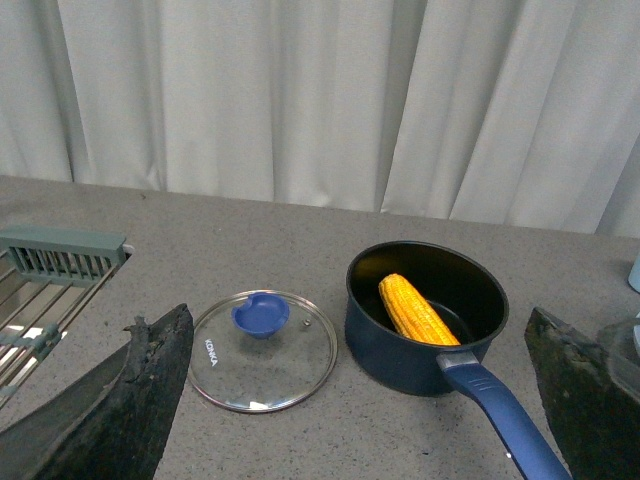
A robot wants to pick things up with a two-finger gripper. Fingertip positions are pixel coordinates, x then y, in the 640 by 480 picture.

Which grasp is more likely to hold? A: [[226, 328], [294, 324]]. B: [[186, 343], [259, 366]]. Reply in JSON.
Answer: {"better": "A", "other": "slips"}

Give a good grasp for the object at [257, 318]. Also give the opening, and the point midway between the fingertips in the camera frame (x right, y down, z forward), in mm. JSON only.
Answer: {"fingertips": [[223, 335], [298, 331]], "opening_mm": 81, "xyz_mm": [-64, 95, 438]}

